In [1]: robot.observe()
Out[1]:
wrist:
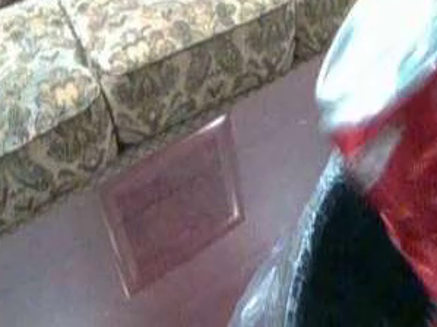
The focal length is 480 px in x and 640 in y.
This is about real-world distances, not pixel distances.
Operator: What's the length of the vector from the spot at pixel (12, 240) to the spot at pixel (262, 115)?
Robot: 0.47 meters
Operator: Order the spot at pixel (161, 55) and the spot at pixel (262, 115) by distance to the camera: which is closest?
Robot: the spot at pixel (262, 115)
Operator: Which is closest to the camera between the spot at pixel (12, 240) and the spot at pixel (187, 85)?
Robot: the spot at pixel (12, 240)
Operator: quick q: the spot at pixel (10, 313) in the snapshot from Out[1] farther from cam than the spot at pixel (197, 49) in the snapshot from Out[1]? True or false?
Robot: false
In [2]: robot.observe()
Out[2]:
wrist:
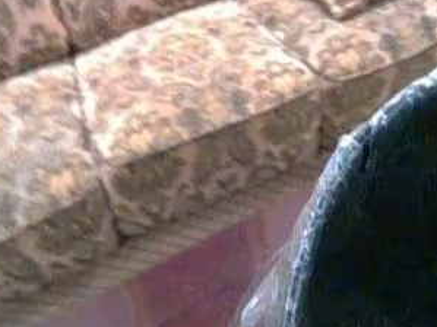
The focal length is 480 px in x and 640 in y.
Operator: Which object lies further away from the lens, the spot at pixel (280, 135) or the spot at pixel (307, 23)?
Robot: the spot at pixel (307, 23)
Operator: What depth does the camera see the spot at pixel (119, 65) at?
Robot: 1.41 meters
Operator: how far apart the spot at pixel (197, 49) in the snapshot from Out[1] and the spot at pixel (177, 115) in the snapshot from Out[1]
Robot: 0.15 meters
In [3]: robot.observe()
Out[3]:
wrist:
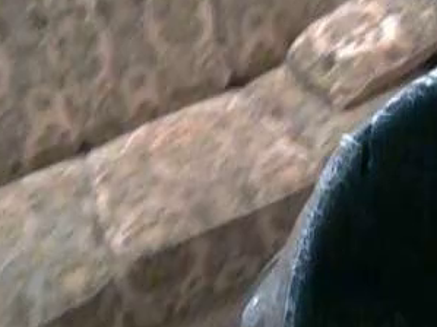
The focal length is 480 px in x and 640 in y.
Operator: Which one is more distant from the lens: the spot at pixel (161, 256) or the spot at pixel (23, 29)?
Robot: the spot at pixel (23, 29)
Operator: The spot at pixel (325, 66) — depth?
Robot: 1.48 meters
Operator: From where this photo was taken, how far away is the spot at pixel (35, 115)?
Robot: 1.53 meters
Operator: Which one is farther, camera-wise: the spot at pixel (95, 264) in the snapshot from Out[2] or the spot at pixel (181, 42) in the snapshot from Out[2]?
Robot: the spot at pixel (181, 42) in the snapshot from Out[2]
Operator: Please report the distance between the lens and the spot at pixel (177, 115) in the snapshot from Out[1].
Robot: 1.31 meters
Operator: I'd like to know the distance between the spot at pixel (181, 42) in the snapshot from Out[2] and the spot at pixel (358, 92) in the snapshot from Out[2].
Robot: 0.52 meters
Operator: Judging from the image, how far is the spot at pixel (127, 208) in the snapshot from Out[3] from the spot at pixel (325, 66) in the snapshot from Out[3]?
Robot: 0.69 meters
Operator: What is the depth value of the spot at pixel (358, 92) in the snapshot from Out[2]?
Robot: 1.24 meters
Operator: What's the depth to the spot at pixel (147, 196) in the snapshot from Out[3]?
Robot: 1.26 meters
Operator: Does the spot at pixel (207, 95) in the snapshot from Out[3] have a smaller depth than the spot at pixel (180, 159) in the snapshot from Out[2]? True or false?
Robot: false
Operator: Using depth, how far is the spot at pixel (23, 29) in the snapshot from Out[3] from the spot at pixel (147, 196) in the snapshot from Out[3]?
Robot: 0.60 meters
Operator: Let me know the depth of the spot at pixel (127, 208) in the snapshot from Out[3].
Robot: 1.24 meters
